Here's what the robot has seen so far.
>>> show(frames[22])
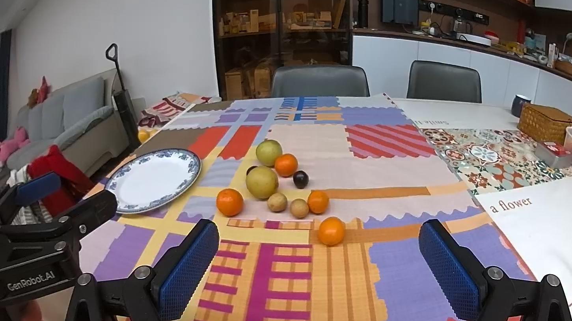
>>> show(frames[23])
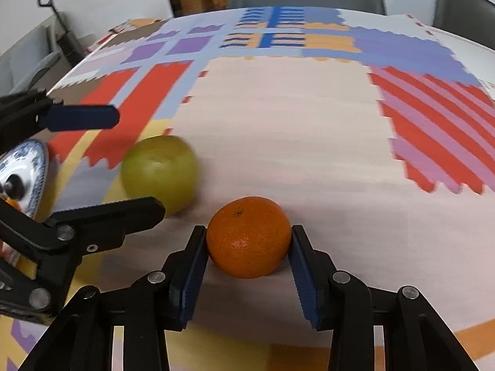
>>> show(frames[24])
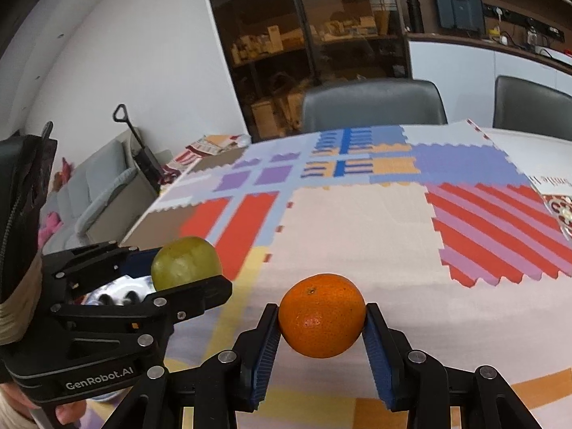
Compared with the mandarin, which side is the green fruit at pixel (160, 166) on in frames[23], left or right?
left
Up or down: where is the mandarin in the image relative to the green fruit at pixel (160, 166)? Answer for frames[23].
down
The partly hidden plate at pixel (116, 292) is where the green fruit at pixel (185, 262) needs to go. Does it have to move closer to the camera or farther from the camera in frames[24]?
farther
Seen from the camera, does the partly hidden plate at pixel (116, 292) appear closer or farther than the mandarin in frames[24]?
farther
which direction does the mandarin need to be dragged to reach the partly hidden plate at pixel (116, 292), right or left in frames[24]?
left
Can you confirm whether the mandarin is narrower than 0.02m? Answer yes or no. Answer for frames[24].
no
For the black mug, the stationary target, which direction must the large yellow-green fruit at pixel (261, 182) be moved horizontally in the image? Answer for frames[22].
right
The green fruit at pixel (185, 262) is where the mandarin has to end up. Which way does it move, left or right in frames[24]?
left
